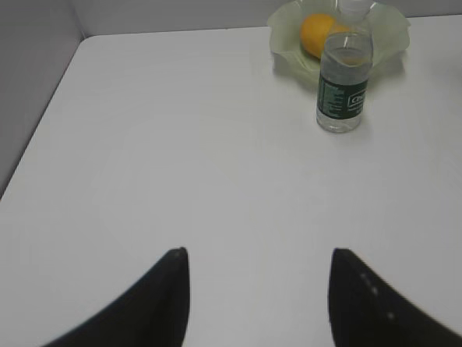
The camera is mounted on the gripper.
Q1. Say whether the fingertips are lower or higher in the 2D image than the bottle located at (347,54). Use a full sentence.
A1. In the 2D image, the fingertips appear lower than the bottle located at (347,54).

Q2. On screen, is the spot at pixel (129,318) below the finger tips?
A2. Yes.

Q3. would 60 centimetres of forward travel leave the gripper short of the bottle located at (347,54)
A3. No.

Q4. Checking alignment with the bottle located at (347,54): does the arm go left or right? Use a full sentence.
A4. The side of the gripper that the bottle located at (347,54) is on is the right.

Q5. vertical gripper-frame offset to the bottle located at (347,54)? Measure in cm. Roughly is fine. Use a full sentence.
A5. In the gripper's frame, the bottle located at (347,54) sits relative to its pointing line, up or down, at 4 centimetres up.

